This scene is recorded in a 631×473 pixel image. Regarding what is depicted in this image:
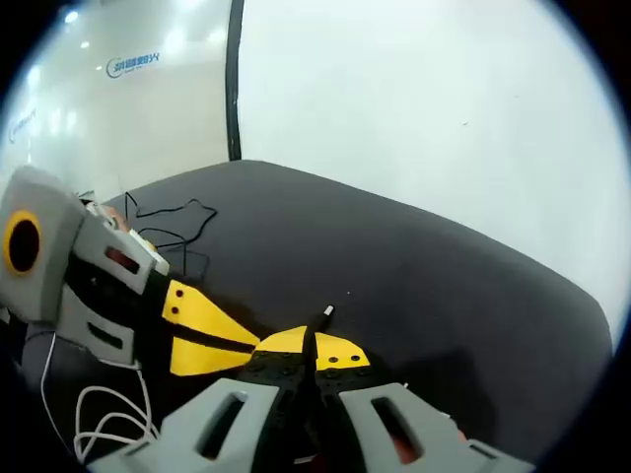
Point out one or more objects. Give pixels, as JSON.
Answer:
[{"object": "thin black wire", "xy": [204, 229]}]

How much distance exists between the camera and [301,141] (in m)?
0.473

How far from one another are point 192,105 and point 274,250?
2.635 feet

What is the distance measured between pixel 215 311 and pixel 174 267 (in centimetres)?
13.7

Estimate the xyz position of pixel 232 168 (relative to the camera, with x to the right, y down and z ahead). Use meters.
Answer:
(-0.260, -0.211, 0.589)

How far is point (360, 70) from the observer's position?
0.933ft

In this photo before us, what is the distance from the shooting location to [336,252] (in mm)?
207

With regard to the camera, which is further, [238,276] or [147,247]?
[238,276]

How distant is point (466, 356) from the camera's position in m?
0.094

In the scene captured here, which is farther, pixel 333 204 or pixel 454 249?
pixel 333 204

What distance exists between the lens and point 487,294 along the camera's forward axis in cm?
13.8

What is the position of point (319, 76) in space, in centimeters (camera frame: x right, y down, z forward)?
(1.0, -35.0, 35.3)

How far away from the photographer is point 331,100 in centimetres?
35.9

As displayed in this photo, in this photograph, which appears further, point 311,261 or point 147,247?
point 311,261

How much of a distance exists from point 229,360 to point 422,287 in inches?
6.11

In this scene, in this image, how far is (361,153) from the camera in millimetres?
359

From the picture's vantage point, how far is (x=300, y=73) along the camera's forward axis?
0.388m

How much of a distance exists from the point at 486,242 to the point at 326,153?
354 mm
